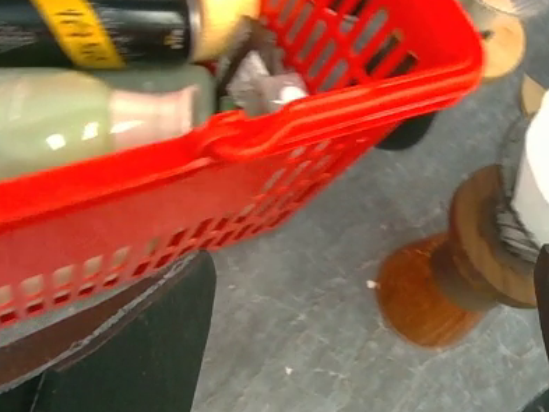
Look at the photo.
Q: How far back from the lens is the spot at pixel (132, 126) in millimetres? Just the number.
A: 352
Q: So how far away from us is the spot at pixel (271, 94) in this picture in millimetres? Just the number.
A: 385
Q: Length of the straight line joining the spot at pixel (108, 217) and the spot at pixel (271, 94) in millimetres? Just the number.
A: 151
